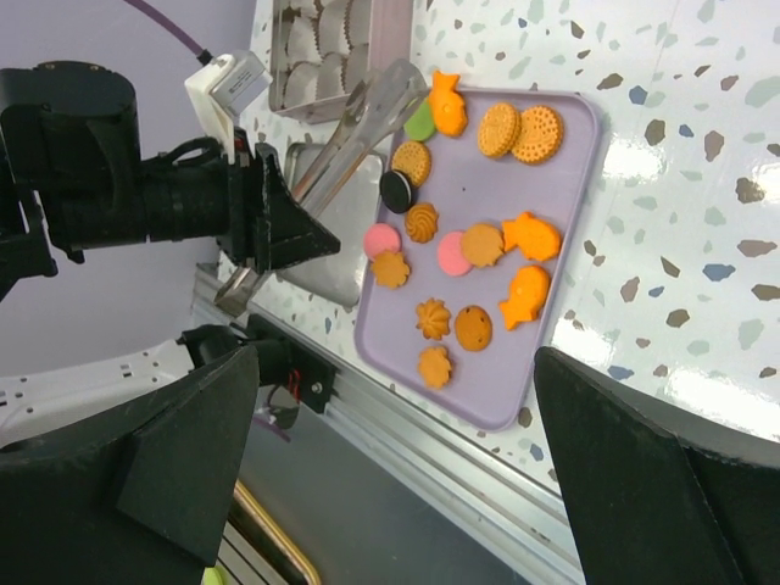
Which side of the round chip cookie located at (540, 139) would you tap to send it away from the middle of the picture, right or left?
left
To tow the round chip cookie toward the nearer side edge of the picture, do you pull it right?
yes
